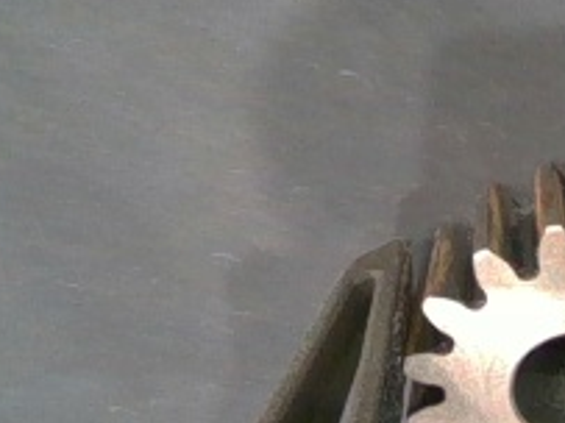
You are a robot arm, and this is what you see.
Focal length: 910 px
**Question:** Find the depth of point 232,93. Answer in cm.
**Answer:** 12.7

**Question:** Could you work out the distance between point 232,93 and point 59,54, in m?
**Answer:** 0.023

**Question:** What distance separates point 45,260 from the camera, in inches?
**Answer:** 5.6

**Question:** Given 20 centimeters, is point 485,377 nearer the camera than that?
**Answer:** yes

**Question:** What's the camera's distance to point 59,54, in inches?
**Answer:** 5.1

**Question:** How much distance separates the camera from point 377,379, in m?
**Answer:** 0.097

